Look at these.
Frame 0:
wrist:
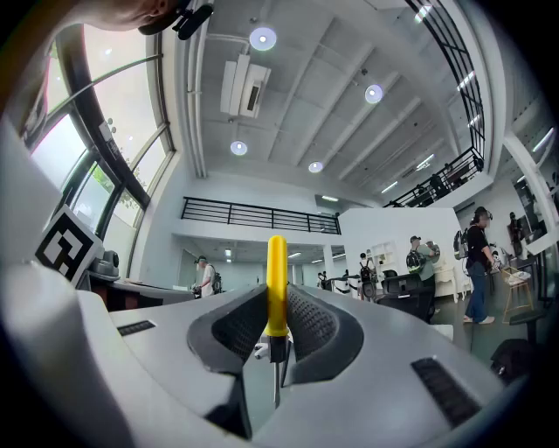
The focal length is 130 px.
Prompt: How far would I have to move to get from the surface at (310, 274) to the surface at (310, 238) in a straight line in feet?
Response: 14.3

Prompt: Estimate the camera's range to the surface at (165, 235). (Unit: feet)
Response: 9.7

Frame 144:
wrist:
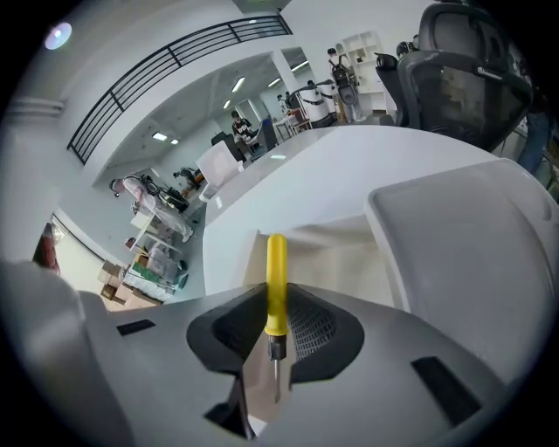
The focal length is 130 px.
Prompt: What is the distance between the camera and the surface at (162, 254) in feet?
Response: 5.2

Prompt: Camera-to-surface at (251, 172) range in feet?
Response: 1.8

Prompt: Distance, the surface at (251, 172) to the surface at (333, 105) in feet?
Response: 11.8

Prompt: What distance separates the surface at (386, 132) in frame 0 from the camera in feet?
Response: 13.5

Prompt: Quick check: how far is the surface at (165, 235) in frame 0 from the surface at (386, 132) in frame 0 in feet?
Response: 29.1

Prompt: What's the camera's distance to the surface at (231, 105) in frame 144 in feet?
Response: 17.4

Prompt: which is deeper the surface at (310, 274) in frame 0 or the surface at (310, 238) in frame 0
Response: surface at (310, 274) in frame 0

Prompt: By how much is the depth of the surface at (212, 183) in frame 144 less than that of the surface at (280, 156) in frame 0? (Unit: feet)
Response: 13.6

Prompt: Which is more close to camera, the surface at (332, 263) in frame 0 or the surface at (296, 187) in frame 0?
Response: surface at (332, 263) in frame 0

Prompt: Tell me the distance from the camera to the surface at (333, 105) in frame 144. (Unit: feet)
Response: 8.2

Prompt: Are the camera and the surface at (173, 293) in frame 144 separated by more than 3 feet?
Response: Yep.

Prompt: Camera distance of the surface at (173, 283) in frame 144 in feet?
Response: 4.9

